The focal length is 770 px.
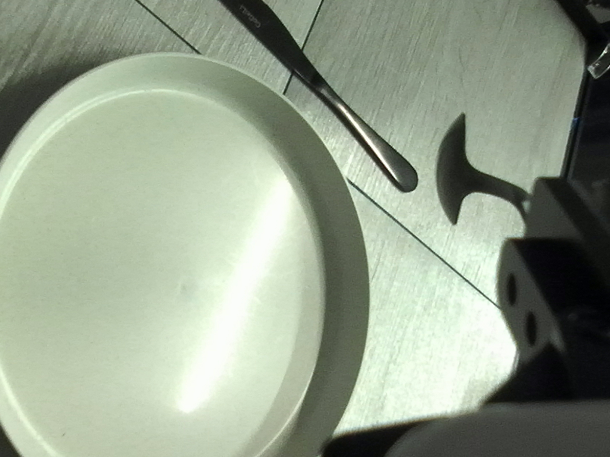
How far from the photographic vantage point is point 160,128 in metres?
0.430

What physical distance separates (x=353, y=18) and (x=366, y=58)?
0.099 ft

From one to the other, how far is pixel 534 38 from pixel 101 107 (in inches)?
18.48

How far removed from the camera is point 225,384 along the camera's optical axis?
44.3 cm

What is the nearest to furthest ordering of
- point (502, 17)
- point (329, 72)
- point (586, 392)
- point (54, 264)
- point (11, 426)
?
point (586, 392)
point (11, 426)
point (54, 264)
point (329, 72)
point (502, 17)

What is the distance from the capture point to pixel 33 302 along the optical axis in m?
0.371

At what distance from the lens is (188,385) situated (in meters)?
0.426

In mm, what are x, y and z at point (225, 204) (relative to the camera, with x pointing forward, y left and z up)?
(457, 47, 14)

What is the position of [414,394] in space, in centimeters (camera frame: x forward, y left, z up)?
(55.7, -7.9, -12.0)

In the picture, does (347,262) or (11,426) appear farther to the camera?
(347,262)

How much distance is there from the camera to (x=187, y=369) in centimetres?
42.7

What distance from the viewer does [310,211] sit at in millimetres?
497

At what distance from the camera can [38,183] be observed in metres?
0.378

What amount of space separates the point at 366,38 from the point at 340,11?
0.030 m

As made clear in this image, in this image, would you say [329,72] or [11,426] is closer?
[11,426]

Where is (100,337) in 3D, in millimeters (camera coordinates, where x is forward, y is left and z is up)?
(393, 106, -56)

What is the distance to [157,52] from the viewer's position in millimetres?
439

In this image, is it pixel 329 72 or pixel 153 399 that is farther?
pixel 329 72

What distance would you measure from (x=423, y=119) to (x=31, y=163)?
1.061 feet

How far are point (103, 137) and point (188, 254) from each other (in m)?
0.081

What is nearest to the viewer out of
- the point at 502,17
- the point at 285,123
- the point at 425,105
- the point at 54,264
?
the point at 54,264

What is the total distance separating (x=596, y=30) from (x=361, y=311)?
1.500 ft

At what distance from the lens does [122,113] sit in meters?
0.414
